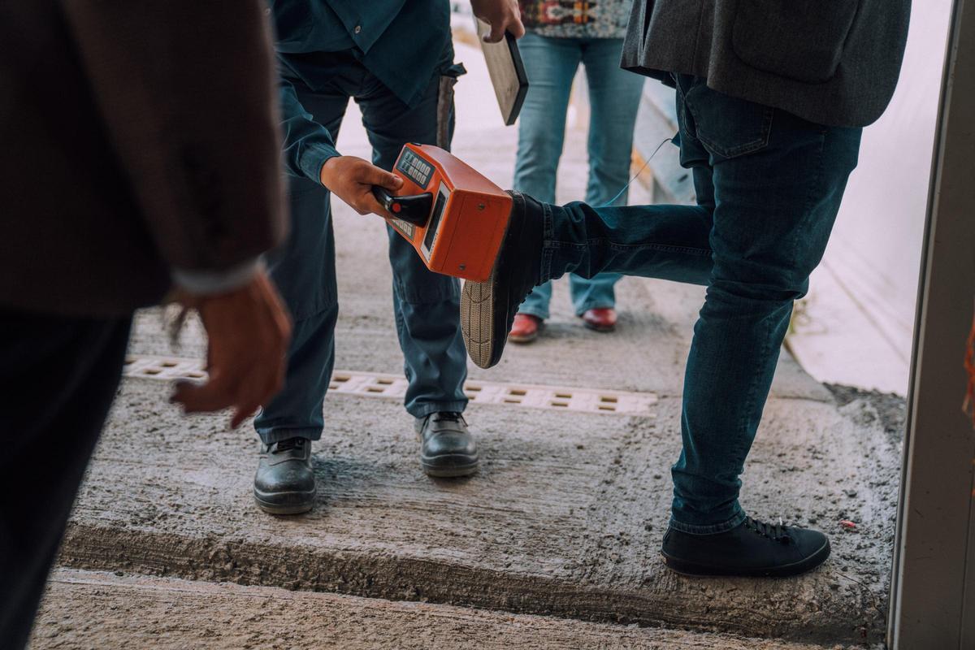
For a 0.2 metres opening, is the dark trousers at <736, 266> narrow enough? (yes/no)
no
How long is the black work boot at <503, 283> physically, in m? Just the number.
0.30
Can the hand, opened 0.3 metres, get around the black work boot at <503, 283>? (yes/no)
yes
I need to know which of the dark trousers at <736, 266> and the drainage grate at <398, 387> is farther from the camera.
drainage grate
the drainage grate at <398, 387> how wide
I need it in m. Just the number.
0.17
